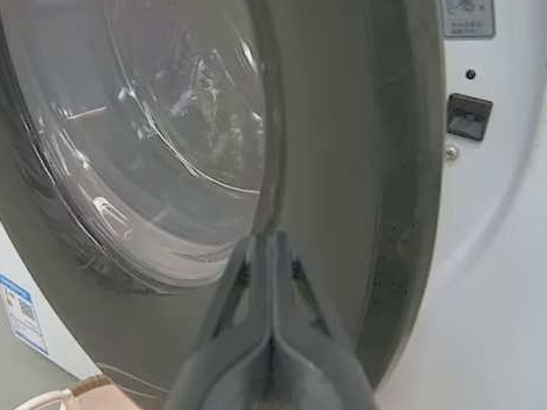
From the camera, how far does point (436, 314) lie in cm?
34.2

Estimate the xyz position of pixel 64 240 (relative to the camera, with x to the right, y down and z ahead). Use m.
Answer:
(-0.173, 0.029, 0.460)

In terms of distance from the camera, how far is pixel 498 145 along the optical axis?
0.932 feet

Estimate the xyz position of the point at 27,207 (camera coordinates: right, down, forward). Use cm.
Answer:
(-21.0, 0.2, 47.1)

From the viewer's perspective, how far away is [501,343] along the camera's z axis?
12.85 inches

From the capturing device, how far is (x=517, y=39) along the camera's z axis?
26.2cm

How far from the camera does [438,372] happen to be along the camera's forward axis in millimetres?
361

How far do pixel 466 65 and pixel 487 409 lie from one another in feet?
0.680

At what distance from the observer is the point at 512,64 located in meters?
0.268

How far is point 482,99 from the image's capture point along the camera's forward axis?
0.280 metres

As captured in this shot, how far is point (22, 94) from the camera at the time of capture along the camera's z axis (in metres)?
0.434

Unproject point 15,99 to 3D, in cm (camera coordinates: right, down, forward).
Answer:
(-20.8, -8.5, 43.8)

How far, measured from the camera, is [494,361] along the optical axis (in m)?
0.335
